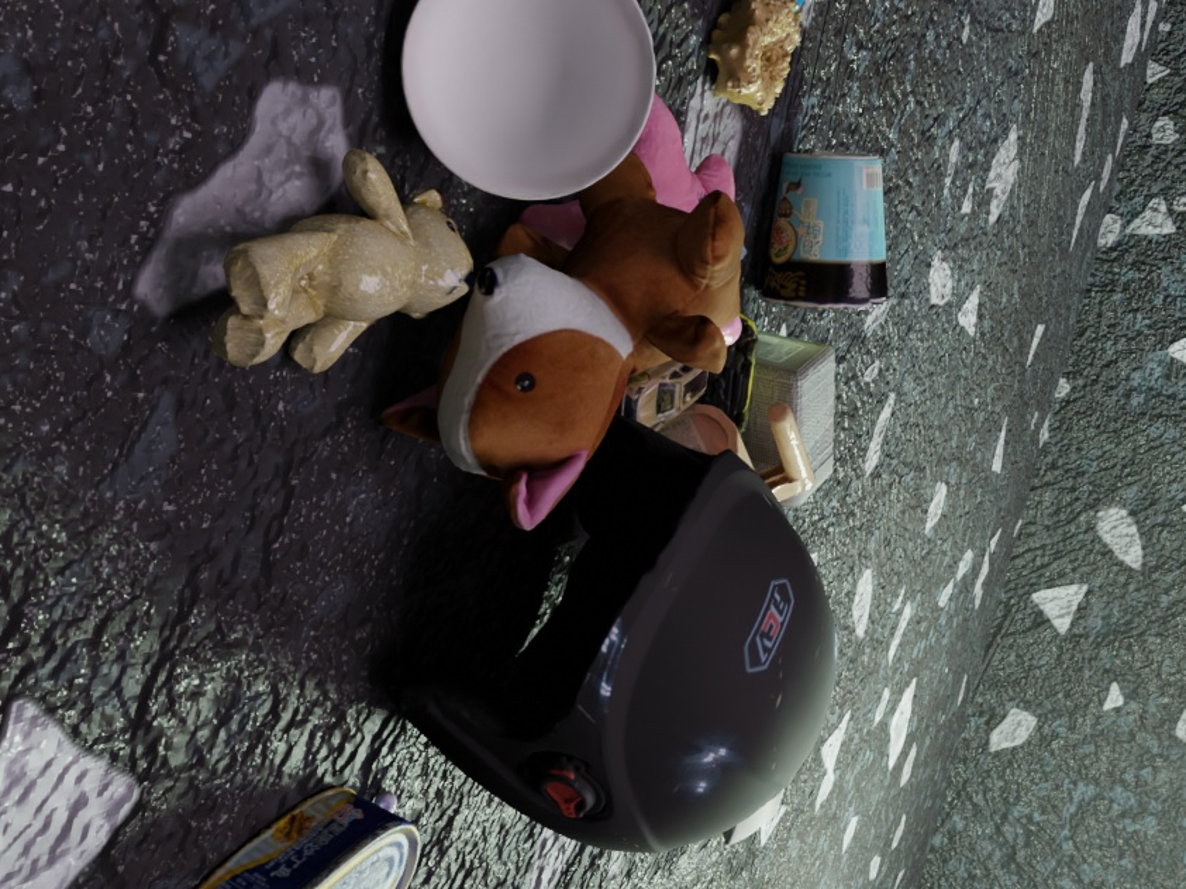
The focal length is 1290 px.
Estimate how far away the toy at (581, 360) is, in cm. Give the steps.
Opposite edges: (737, 206), (507, 505)
True size ≈ 19.2 cm
Size in the image = √((737 - 507)² + (505 - 206)²) = 377 px
Distance = focal length × true size / size in the image = 1290 × 19.2 / 377 = 65.7 cm
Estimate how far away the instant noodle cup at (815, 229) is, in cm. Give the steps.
Opposite edges: (822, 154), (822, 306)
True size ≈ 12.4 cm
Size in the image = 306 - 154 = 152 px
Distance = focal length × true size / size in the image = 1290 × 12.4 / 152 = 105.2 cm
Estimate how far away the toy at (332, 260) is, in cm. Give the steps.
Opposite edges: (220, 349), (454, 223)
True size ≈ 11.5 cm
Size in the image = √((454 - 220)² + (349 - 223)²) = 266 px
Distance = focal length × true size / size in the image = 1290 × 11.5 / 266 = 55.8 cm
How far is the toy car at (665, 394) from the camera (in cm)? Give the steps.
Opposite edges: (623, 415), (702, 370)
True size ≈ 6.4 cm
Size in the image = √((702 - 623)² + (415 - 370)²) = 91 px
Distance = focal length × true size / size in the image = 1290 × 6.4 / 91 = 90.7 cm
